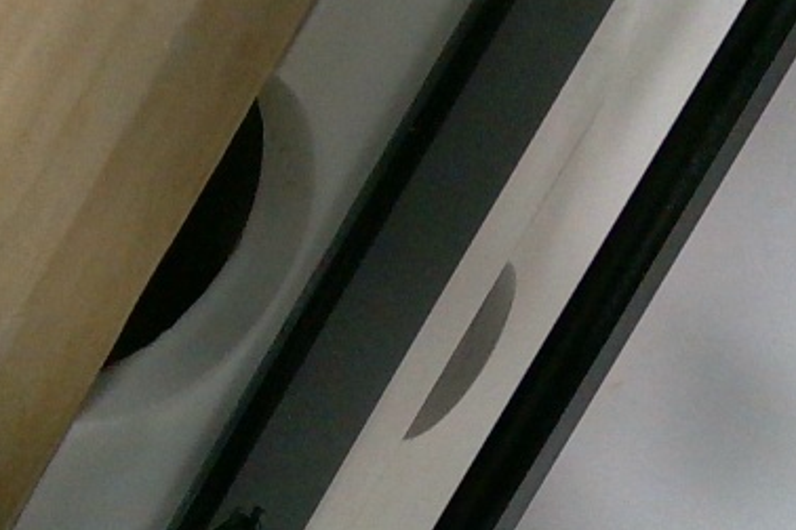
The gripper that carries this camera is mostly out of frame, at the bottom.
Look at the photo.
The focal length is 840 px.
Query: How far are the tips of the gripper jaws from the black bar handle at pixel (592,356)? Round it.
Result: 2 cm
